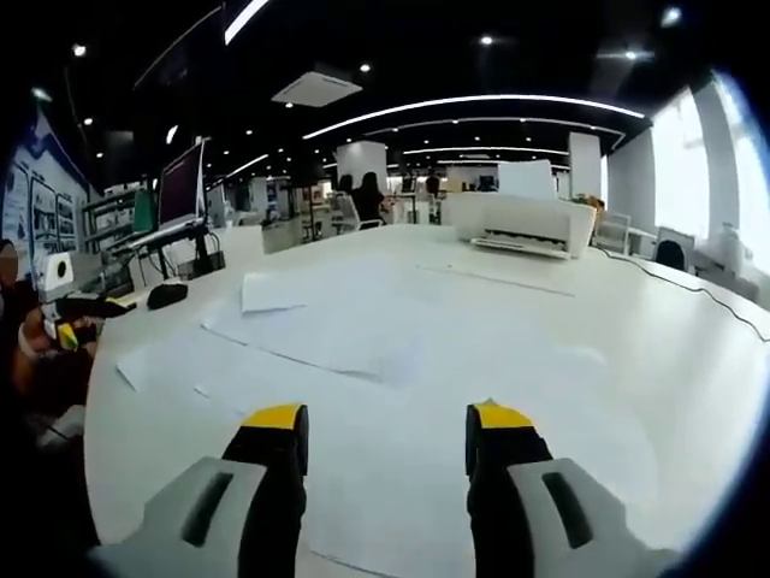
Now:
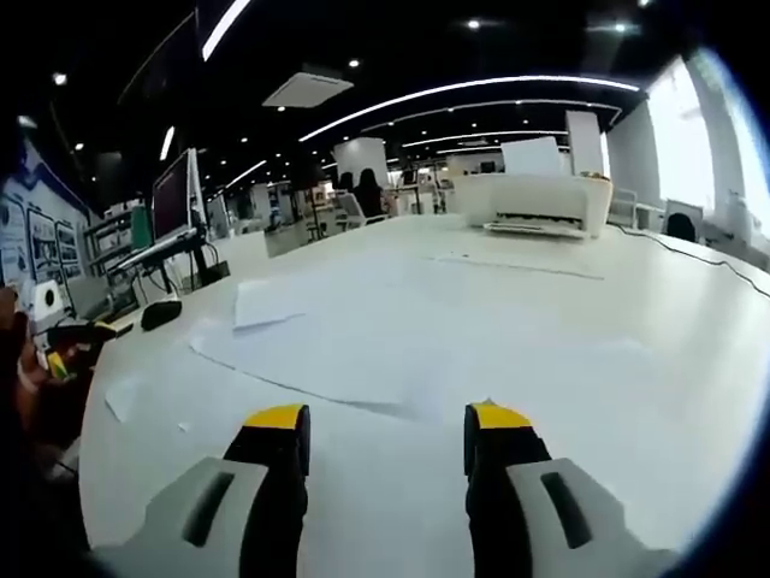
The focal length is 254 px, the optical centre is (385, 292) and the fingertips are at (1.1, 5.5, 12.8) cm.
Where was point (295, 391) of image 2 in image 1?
[301, 364]
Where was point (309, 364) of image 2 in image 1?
[313, 344]
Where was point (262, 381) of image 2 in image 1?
[273, 355]
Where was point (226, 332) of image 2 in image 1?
[236, 315]
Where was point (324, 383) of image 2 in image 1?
[325, 359]
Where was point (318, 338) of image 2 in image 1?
[319, 325]
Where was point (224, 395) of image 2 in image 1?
[238, 365]
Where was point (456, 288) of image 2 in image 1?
[439, 294]
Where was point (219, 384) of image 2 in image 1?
[232, 357]
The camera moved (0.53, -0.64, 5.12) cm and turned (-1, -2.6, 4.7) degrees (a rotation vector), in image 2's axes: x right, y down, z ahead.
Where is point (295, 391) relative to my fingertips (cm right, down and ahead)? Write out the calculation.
In image 1: (301, 364)
Lens distortion: too large to triangulate
Estimated depth ≈ 16.7 cm
Right of the camera ≈ -6.6 cm
Down from the camera ≈ 7.3 cm
Offset = (right, down, depth) - fingertips = (-6.6, 7.3, 16.7) - (1.1, 5.5, 12.8) = (-7.7, 1.8, 3.9) cm
Between the fingers? no
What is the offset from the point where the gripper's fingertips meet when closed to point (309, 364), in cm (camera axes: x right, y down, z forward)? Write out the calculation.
In image 1: (313, 344)
Lens distortion: small
Without the rotation = (313, 344) rotated by (1, 2.6, -4.7) degrees = (330, 344)
Parallax in x = 330 - 309 = 21 px
Pixels from centre = 330 - 385 = -55 px
Depth = (focal length * move right - pixels from centre * move ahead) / parallax = (254 * 0.53 - (-55) * 5.12) / 21 = (134.62 - (-281.6)) / 21 = 416.22 / 21 = 19.8 cm
Right of the camera ≈ -6.4 cm
Down from the camera ≈ 6.0 cm
Offset = (right, down, depth) - fingertips = (-6.4, 6.0, 19.8) - (1.1, 5.5, 12.8) = (-7.5, 0.5, 7.0) cm
Between the fingers? no
